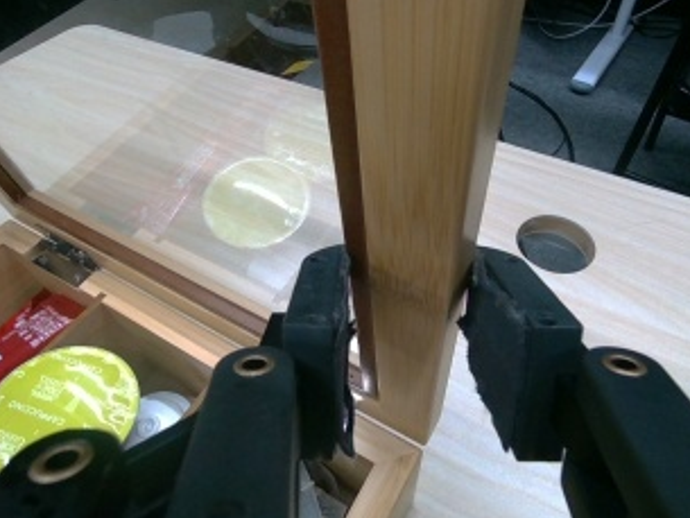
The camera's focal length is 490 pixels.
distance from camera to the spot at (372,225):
8.4 cm
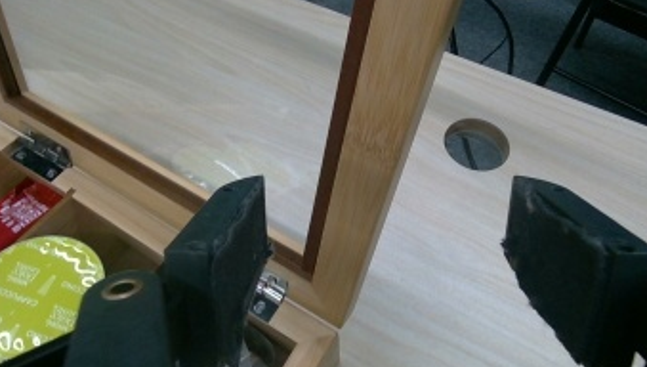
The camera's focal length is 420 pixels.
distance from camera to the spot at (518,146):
30.9 cm
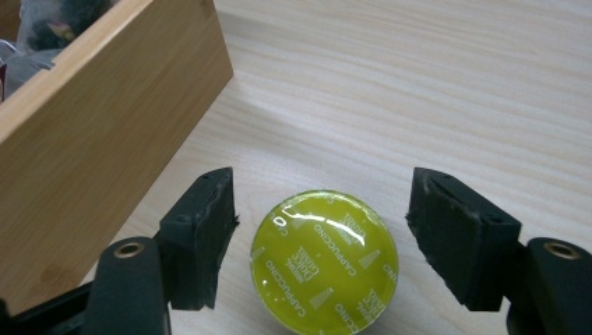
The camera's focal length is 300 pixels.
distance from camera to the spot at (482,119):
17.7 cm
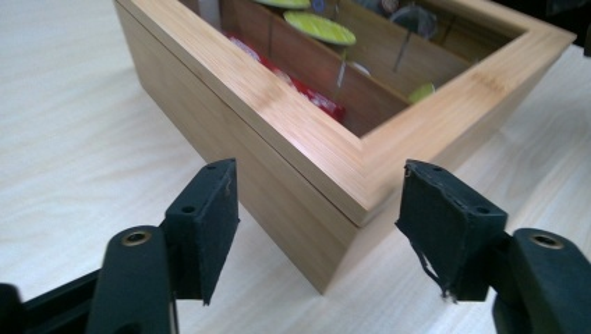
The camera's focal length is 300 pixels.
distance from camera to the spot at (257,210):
18.1 cm
